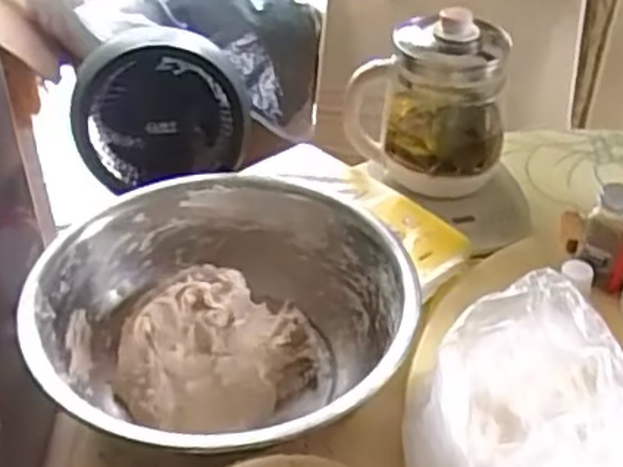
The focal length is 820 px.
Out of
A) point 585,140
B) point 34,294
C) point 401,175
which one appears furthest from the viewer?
point 585,140

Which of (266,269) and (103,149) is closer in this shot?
(266,269)

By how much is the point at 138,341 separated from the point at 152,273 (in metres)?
0.138

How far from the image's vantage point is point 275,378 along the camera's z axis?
0.842m

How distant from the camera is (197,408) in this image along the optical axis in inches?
32.54

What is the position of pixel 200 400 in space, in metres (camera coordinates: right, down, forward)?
(-0.111, 0.168, 0.830)

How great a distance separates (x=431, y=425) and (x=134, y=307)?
1.191ft

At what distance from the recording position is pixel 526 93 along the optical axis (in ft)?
5.089

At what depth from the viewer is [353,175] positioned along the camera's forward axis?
104.1cm

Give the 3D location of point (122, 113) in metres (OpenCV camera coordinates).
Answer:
(-0.267, -0.170, 1.165)

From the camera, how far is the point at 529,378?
2.541ft

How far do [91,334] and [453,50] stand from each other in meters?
0.560

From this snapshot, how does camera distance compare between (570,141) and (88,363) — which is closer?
(88,363)

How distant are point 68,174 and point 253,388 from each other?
1.339 m

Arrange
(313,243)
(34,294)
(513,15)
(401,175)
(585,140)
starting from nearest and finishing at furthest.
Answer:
(34,294) → (313,243) → (401,175) → (585,140) → (513,15)

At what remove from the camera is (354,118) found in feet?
3.685

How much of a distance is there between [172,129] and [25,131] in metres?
0.673

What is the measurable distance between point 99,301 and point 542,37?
958 mm

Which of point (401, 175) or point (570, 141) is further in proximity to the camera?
point (570, 141)

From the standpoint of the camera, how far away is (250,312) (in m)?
0.887

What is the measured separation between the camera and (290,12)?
158.2 cm

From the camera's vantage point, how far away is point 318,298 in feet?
3.159

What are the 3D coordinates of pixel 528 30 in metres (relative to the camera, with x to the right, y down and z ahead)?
(0.389, -0.365, 1.452)
